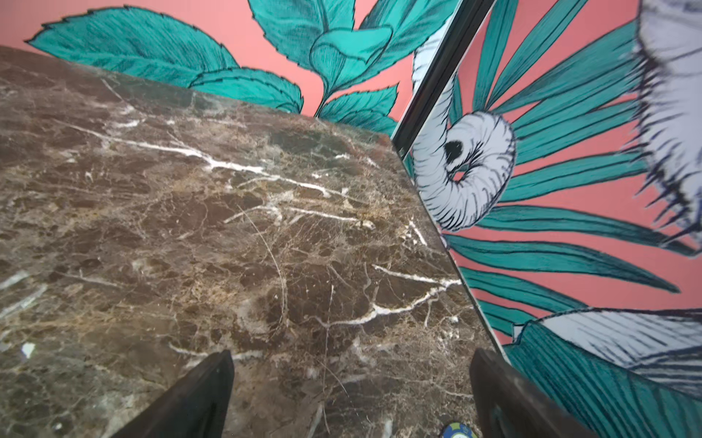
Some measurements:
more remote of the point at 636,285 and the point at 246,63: the point at 246,63
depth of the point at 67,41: 0.302 metres
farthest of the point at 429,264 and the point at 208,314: the point at 429,264
